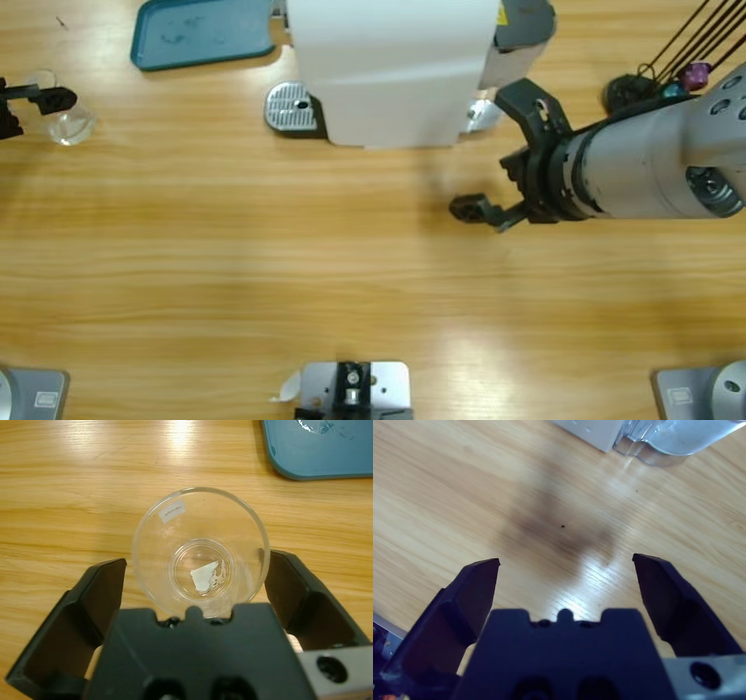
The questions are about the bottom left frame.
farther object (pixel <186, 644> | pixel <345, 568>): Pixel <345, 568>.
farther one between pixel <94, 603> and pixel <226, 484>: Pixel <226, 484>.
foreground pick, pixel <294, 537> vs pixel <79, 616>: Pixel <79, 616>.
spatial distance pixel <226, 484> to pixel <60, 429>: 22.3 cm.
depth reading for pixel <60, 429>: 21.1 cm.
